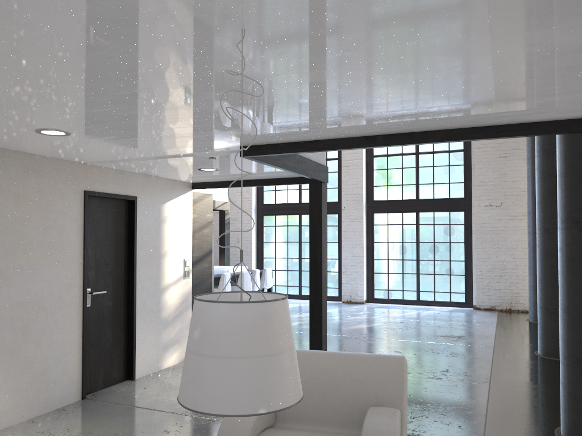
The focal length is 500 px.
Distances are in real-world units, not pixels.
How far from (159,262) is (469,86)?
440 cm

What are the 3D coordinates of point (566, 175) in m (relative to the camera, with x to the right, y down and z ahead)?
(2.12, -0.38, 3.87)

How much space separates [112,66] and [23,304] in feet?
9.54

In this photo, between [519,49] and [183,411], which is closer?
[519,49]

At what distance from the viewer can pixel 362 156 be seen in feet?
40.1

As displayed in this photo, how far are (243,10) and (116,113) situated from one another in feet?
5.28

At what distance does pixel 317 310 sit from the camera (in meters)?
5.72

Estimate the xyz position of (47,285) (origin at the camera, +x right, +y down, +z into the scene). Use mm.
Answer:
(-2172, 531, 4495)

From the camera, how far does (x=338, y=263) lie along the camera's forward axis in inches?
499

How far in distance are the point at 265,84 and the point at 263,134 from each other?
1.17 meters

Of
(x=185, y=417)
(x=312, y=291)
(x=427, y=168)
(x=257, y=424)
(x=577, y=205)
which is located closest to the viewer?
(x=257, y=424)

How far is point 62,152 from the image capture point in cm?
434

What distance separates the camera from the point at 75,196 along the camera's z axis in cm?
480

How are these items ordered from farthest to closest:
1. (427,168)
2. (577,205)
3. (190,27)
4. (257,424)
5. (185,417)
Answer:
1. (427,168)
2. (185,417)
3. (577,205)
4. (257,424)
5. (190,27)

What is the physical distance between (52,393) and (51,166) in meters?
2.05

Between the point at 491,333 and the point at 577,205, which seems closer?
the point at 577,205

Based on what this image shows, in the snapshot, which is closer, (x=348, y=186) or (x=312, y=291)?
(x=312, y=291)

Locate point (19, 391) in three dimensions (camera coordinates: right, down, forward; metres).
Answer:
(-2.28, 1.39, 4.22)

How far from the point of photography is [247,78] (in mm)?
2343

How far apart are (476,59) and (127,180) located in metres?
4.23

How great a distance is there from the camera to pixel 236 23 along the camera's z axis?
1748 millimetres

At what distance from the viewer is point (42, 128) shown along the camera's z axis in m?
3.39

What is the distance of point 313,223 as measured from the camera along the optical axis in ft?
18.9
